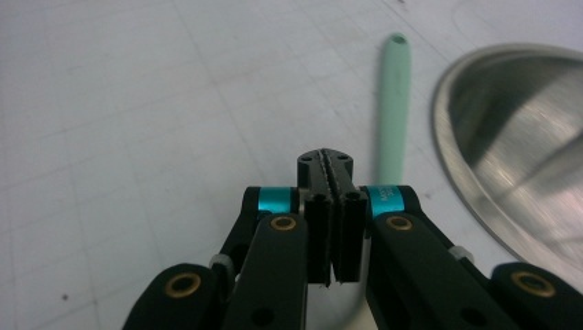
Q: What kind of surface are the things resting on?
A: A white tabletop with faint grid lines
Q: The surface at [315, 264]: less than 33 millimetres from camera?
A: No
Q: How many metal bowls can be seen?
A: There is one metal bowl.
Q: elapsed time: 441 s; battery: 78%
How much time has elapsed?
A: The elapsed time is 441 seconds.
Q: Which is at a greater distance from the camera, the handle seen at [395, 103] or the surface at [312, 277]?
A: The handle seen at [395, 103]
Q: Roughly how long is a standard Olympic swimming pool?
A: 50 metres
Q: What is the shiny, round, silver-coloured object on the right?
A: A metal bowl
